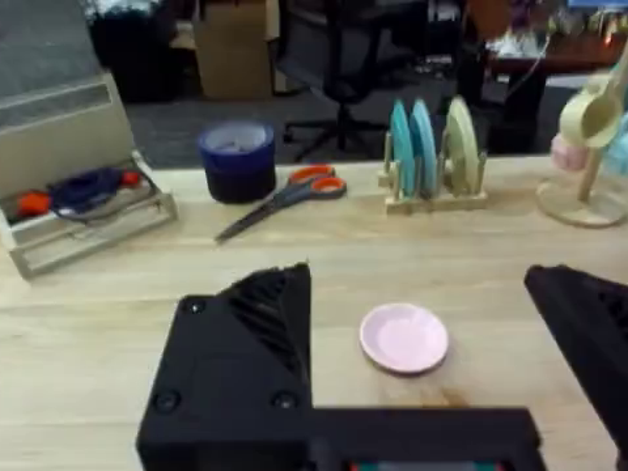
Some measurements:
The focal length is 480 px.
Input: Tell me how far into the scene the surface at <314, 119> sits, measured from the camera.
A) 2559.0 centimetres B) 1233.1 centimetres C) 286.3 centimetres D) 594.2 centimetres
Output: C
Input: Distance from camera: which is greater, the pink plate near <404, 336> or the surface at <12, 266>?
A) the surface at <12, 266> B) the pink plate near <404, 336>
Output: A
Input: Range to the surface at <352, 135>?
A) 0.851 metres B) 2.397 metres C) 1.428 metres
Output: B
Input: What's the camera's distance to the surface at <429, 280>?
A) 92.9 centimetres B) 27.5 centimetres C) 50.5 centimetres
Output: C
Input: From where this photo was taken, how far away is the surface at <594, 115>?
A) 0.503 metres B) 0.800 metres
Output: A
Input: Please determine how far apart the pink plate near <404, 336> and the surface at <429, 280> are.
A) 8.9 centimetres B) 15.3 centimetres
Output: A
